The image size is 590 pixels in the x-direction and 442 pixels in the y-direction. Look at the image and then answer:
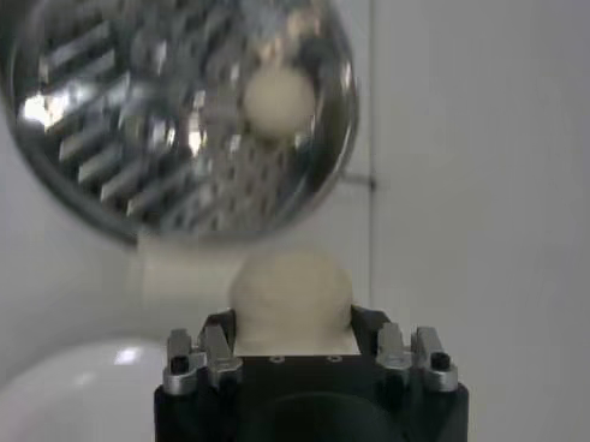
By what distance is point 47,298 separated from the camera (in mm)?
417

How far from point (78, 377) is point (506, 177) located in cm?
58.7

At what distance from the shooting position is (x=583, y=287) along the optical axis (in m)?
0.501

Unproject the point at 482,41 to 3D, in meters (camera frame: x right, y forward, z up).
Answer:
(0.279, 0.604, 0.268)

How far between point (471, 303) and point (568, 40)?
1.257 ft

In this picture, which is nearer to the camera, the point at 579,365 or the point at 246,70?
the point at 246,70

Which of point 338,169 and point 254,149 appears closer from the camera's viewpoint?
point 338,169

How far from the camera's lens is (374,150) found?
65.2 centimetres

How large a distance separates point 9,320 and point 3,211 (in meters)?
0.116

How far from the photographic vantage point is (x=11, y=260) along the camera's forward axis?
1.342ft

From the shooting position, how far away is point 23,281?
0.410m

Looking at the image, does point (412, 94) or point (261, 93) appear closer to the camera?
point (261, 93)

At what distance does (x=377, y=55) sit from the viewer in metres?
0.685

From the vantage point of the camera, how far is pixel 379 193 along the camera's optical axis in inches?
24.88

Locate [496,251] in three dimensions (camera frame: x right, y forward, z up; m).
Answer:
(0.272, 0.542, -0.041)

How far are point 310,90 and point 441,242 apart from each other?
0.308 metres

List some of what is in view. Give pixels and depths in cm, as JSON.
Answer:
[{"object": "pot", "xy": [165, 109], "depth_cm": 36.3}]

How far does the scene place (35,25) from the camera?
317 millimetres
